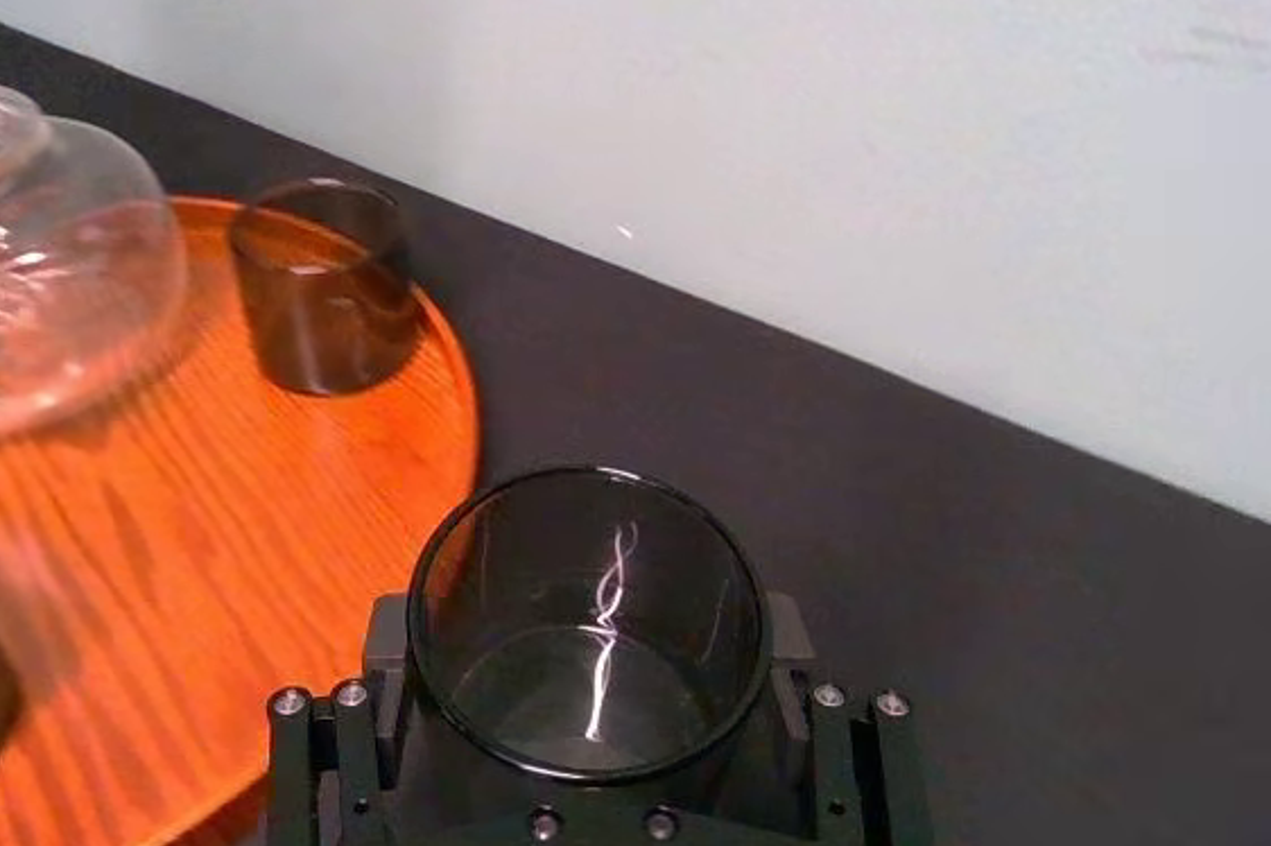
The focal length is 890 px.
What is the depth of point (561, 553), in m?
0.194
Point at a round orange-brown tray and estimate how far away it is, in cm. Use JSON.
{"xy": [177, 553], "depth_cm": 28.0}
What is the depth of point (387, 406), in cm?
33.7
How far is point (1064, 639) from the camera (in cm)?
26.9
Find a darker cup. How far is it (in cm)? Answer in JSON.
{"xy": [317, 247], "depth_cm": 36.0}
